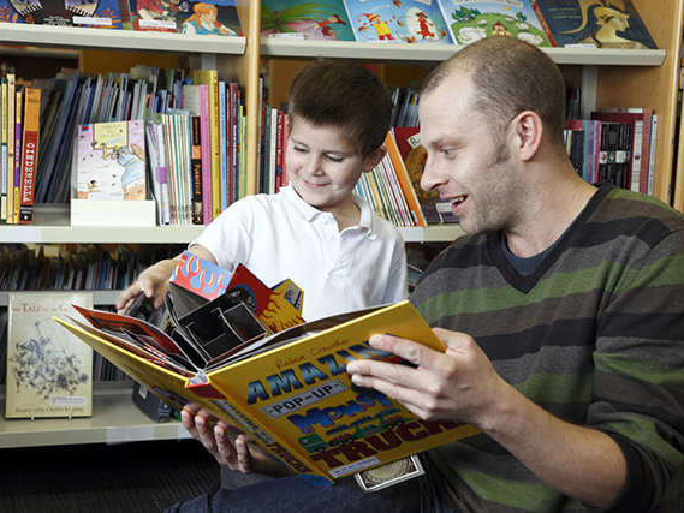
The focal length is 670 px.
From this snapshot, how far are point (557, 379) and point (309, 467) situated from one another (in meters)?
0.36

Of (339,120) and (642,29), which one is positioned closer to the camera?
(339,120)

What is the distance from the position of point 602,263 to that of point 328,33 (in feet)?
4.23

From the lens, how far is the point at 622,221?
930 mm

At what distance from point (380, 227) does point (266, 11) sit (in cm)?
81

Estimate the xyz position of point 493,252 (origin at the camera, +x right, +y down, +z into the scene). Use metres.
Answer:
(0.25, -0.01, 1.09)

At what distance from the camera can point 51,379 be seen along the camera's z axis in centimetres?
187

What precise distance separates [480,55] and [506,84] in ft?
0.23

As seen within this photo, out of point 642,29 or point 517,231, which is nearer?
point 517,231

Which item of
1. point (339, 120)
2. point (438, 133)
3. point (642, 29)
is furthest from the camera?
point (642, 29)

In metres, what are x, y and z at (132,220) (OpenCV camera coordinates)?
(-0.56, -0.10, 1.81)

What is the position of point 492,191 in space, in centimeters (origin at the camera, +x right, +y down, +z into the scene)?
(24, -10, 105)

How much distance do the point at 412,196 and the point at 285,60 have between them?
717mm

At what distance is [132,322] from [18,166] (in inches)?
43.9

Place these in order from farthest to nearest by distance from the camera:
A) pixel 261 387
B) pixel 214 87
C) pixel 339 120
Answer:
pixel 214 87 → pixel 339 120 → pixel 261 387

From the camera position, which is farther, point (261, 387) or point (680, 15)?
point (680, 15)

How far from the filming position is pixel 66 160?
1908 millimetres

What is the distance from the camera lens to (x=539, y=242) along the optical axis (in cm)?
105

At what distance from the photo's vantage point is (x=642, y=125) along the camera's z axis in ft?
7.02

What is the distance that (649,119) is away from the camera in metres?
2.14

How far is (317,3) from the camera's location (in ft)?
6.56

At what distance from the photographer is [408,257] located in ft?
7.31

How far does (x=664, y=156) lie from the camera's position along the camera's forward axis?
214cm
